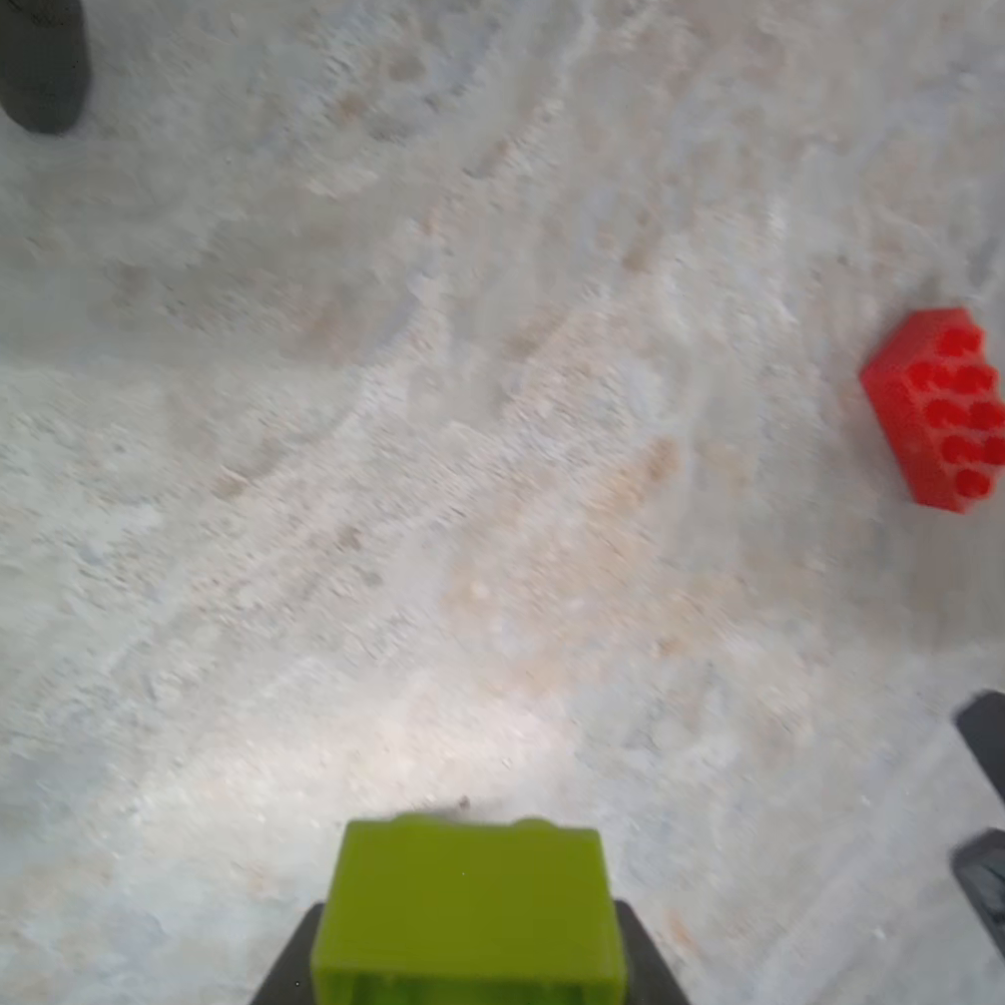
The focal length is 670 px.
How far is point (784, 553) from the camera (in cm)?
23.7
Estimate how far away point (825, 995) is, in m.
0.319
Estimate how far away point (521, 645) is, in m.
0.208
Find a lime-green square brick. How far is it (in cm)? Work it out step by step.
Position in the image: (465, 958)
Endpoints: (311, 965), (625, 965)
Span in pixels = 625 - 311 = 314 px
True span ≈ 3.2 cm
Depth = focal length * true span / span in pixels = 670 * 3.2 / 314 = 6.8 cm
